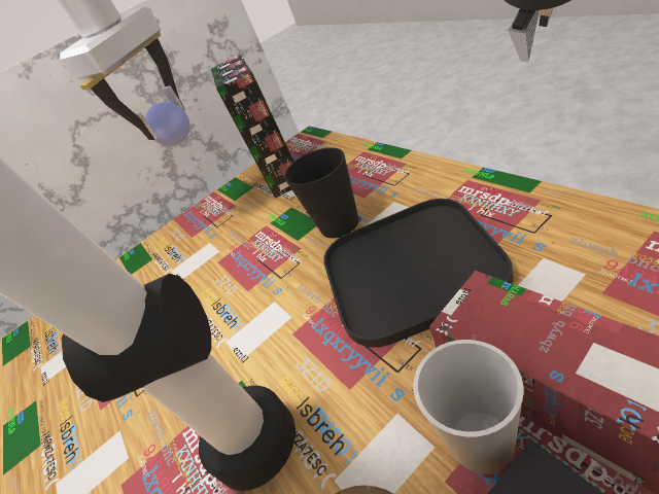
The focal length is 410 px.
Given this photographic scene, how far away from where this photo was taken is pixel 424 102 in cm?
219.5

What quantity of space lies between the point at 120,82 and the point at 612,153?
4.922ft

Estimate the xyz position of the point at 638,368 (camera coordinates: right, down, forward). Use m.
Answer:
(0.191, 0.075, 0.254)

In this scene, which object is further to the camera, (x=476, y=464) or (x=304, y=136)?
(x=304, y=136)

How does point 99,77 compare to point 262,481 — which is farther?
point 99,77

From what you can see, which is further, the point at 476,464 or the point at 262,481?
the point at 262,481

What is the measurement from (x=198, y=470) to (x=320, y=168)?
0.386 metres

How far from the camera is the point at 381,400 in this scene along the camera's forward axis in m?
0.372

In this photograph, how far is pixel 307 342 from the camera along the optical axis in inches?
17.80

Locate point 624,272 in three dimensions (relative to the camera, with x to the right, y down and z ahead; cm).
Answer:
(27.3, 2.3, 38.1)

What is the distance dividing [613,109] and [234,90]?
160.8cm

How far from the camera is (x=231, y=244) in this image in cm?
65.3

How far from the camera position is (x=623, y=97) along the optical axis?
1620mm

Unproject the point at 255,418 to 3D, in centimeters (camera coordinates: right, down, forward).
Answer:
(-6.2, 14.5, 34.8)

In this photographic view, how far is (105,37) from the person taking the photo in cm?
44.4

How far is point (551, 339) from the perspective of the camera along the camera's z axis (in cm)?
28.7

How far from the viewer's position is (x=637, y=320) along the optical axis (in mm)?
345

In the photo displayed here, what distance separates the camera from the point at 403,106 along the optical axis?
2.251 metres

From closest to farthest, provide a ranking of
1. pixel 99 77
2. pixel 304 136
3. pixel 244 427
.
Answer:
pixel 244 427
pixel 99 77
pixel 304 136

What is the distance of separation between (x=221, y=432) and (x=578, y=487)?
243 millimetres

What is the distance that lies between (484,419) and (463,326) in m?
0.078

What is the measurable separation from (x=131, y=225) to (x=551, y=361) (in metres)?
0.789

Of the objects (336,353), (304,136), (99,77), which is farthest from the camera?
(304,136)
